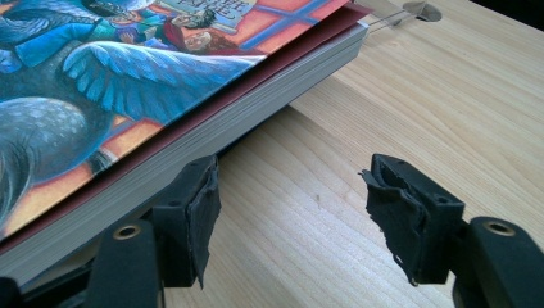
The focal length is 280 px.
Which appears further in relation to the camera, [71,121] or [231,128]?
[231,128]

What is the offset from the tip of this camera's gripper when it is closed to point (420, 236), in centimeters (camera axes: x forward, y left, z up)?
(-4.0, -3.0, -1.3)

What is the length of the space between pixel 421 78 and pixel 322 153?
13.8cm

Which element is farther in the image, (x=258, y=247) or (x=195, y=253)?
(x=258, y=247)

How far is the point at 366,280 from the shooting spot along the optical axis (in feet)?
0.484

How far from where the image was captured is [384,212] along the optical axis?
88mm

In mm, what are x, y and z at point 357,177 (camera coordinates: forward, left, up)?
(185, -57, -15)

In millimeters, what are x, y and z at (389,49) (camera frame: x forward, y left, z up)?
(278, -119, 106)

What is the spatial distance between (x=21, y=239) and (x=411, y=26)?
1.202 ft

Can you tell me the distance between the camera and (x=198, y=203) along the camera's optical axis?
0.075 metres

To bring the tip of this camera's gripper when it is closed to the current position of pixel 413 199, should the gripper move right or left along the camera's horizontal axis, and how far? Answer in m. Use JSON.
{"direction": "right", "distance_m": 0.030}

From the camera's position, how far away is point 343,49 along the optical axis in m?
0.157

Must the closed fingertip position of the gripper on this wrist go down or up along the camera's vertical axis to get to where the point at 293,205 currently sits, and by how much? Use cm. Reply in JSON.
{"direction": "down", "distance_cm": 2.3}

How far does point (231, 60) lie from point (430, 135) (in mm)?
174

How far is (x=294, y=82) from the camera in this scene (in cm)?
14.0

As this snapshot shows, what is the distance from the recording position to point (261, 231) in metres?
0.157

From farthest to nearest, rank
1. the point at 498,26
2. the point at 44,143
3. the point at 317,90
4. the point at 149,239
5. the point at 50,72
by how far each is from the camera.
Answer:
1. the point at 498,26
2. the point at 317,90
3. the point at 50,72
4. the point at 44,143
5. the point at 149,239

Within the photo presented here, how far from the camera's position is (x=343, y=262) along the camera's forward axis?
0.497 feet

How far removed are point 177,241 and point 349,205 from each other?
0.126m

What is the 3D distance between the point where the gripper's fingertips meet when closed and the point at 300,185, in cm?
6.6

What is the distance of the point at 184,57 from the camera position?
117 mm

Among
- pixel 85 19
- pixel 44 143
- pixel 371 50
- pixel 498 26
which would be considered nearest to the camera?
pixel 44 143

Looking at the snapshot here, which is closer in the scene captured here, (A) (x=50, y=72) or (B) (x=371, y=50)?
(A) (x=50, y=72)

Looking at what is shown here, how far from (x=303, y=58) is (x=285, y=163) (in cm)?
7.4

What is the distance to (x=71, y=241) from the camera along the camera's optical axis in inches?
3.16

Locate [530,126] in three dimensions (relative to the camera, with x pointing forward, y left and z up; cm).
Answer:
(23.1, -21.7, 2.4)

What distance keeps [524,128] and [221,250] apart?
0.851ft
